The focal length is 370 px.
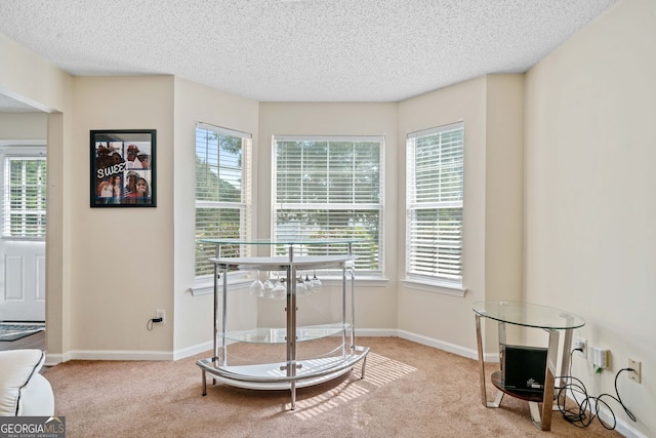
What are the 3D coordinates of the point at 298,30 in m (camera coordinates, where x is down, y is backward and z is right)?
(-1.30, -2.56, -0.20)

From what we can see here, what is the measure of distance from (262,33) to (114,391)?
2.79m

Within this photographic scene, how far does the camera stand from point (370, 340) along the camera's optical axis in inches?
154

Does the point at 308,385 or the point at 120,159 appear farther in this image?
the point at 120,159

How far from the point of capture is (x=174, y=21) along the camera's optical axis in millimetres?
2447

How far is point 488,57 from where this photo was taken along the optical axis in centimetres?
297

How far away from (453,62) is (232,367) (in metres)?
2.98

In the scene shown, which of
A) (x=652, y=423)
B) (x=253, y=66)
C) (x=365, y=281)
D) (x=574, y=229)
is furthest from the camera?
(x=365, y=281)

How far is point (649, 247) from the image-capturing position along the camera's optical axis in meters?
2.03

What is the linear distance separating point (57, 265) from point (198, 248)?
118 centimetres

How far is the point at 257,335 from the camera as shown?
2713 mm

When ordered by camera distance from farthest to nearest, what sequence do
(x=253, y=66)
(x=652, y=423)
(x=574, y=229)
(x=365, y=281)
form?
(x=365, y=281) → (x=253, y=66) → (x=574, y=229) → (x=652, y=423)

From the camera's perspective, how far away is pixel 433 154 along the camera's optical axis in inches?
148

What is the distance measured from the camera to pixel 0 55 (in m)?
2.62

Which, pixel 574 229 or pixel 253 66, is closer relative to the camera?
pixel 574 229

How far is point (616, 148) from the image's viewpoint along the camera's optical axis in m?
2.26

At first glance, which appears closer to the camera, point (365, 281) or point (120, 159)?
point (120, 159)

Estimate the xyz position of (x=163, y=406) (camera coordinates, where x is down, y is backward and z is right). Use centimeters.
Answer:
(126, -250, -111)

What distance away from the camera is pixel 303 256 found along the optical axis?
9.20ft

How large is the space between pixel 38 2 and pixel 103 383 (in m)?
2.63

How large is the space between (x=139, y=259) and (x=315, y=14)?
2.51m

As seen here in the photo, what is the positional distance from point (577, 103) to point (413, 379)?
92.7 inches

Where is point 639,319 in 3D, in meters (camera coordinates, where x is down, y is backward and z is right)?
(0.56, -2.09, 1.75)
